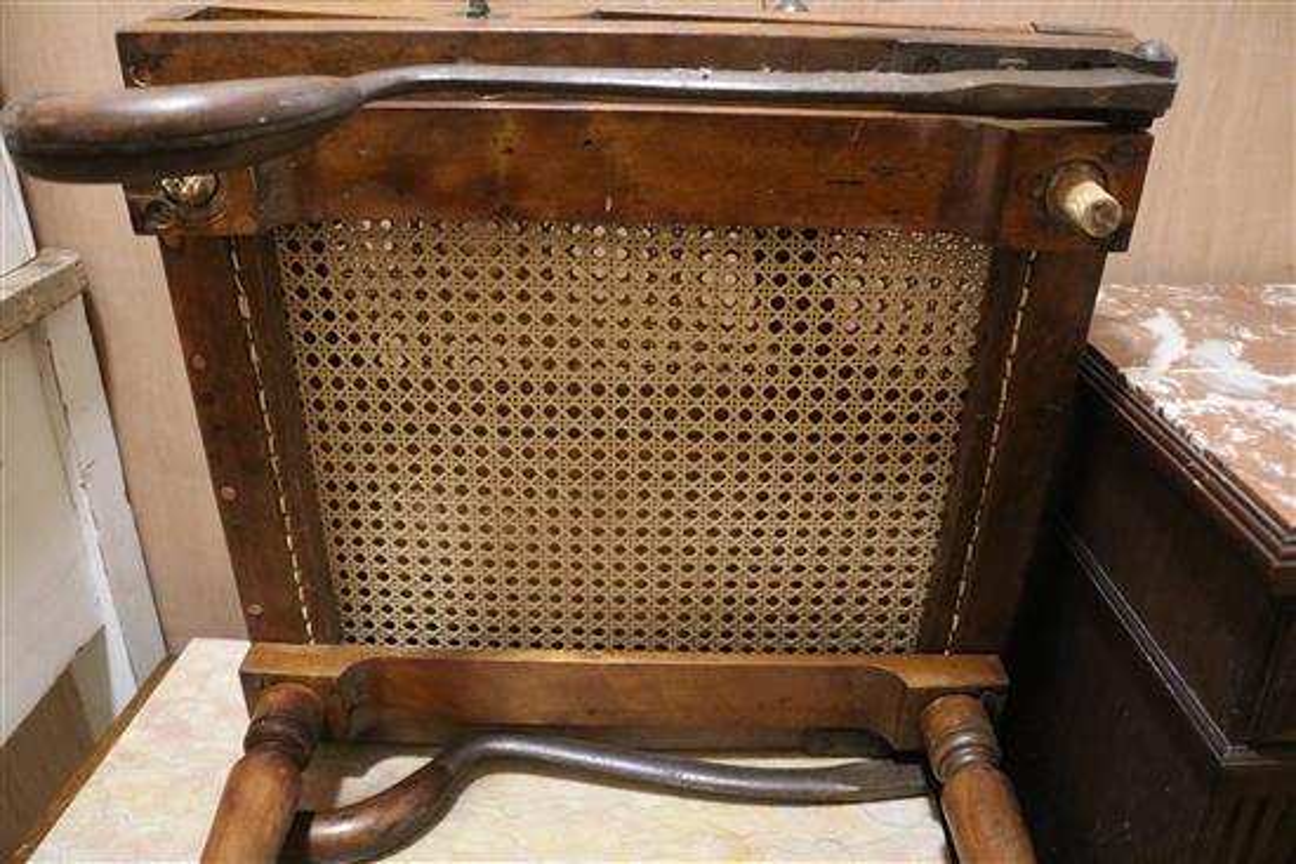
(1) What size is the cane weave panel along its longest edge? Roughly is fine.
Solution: About 0.37 m
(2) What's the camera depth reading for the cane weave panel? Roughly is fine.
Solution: About 0.90 m
